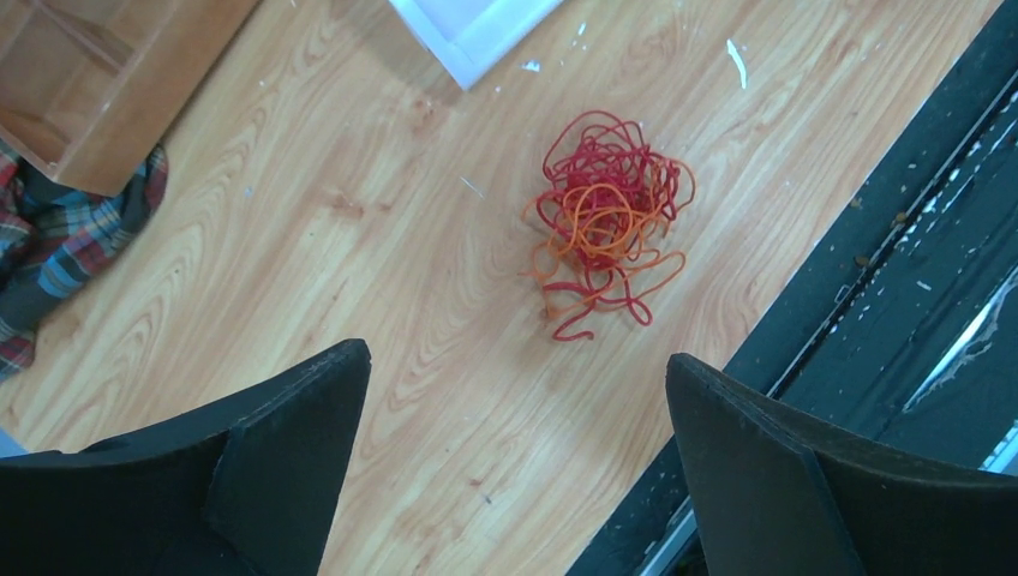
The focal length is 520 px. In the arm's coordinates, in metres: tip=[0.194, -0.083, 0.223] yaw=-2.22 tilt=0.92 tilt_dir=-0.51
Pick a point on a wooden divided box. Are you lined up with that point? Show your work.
Wooden divided box: at (107, 60)
Where the gripper would land, going straight down: (572, 331)
Gap right in the picture ≈ -0.328 m
Gap up in the picture ≈ 0.186 m
Picture right, in the arm's axes = (cos(yaw), sin(yaw)) = (cos(-2.22), sin(-2.22)) = (-0.605, -0.797)
Picture up, in the arm's axes = (-sin(yaw), cos(yaw)) = (0.797, -0.605)
Move = gap right · picture right + gap up · picture up = -0.328 · (-0.605, -0.797) + 0.186 · (0.797, -0.605) = (0.347, 0.149) m
Goal = tip + move = (0.194, -0.083) + (0.347, 0.149) = (0.541, 0.066) m
Distance to move = √(0.347² + 0.149²) = 0.378 m
Lined up (within 0.02 m)? 0.378 ≥ 0.02, so no
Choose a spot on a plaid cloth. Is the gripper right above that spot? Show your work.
Plaid cloth: at (69, 228)
Where the gripper would land, going straight down: (572, 331)
Gap right in the picture ≈ -0.397 m
Gap up in the picture ≈ 0.072 m
Picture right, in the arm's axes = (cos(yaw), sin(yaw)) = (cos(-2.22), sin(-2.22)) = (-0.605, -0.797)
Picture up, in the arm's axes = (-sin(yaw), cos(yaw)) = (0.797, -0.605)
Move = gap right · picture right + gap up · picture up = -0.397 · (-0.605, -0.797) + 0.072 · (0.797, -0.605) = (0.298, 0.273) m
Goal = tip + move = (0.194, -0.083) + (0.298, 0.273) = (0.492, 0.190) m
Distance to move = √(0.298² + 0.273²) = 0.404 m
Lined up (within 0.02 m)? 0.404 ≥ 0.02, so no
